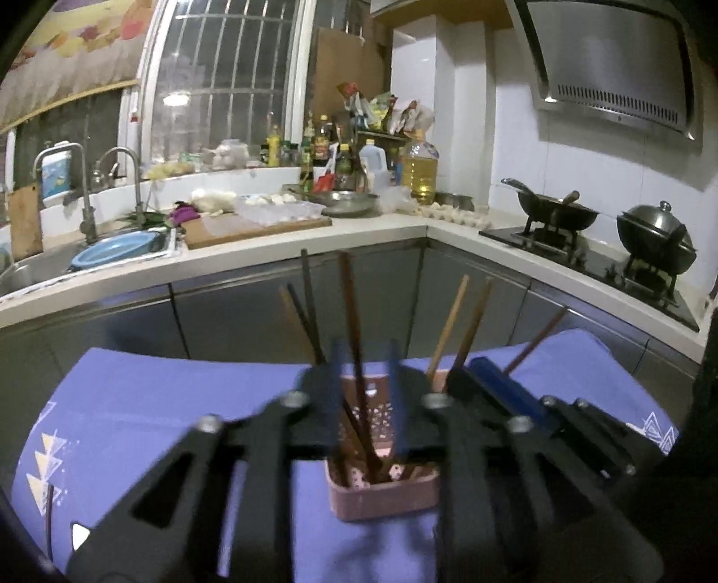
Report the point-to-point distance between the purple cloth at (148, 404) and the pink basket at (382, 496). I need it in cm.
Answer:
They're about 32.5 cm apart.
Which is at less depth: the purple cloth at (148, 404) or the pink basket at (382, 496)?
Answer:
It looks like the pink basket is nearer.
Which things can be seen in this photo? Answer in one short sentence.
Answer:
There is a pink holder with sticks in it, a robot gripper, a sink with faucets, bottles, a cutting board, a stove with two pans, and a range hood.
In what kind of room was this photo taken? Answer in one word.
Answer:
Kitchen
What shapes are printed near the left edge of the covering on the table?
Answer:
White and yellowish triangles
Along the viewing direction, how far away is the surface at (504, 392) (cm)?
Answer:
About 10.4 cm from the camera.
Answer this for the image: the surface at (450, 419) closer to the camera than the surface at (191, 254)? (yes/no)
Answer:
Yes.
